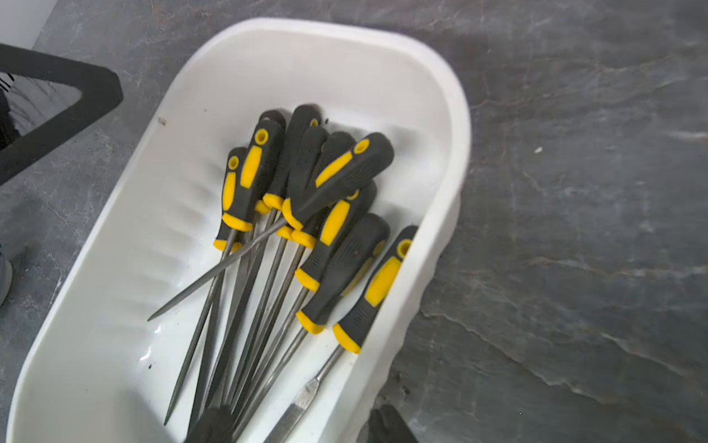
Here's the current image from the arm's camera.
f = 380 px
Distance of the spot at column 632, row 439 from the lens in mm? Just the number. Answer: 146
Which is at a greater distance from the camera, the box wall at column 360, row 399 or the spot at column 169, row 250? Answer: spot at column 169, row 250
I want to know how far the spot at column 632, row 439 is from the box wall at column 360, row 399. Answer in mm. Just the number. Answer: 97
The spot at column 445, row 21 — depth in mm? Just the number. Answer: 219
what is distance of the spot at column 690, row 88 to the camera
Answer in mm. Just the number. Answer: 169
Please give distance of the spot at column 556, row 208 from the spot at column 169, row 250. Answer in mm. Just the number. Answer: 208
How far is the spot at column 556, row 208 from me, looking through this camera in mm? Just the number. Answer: 173
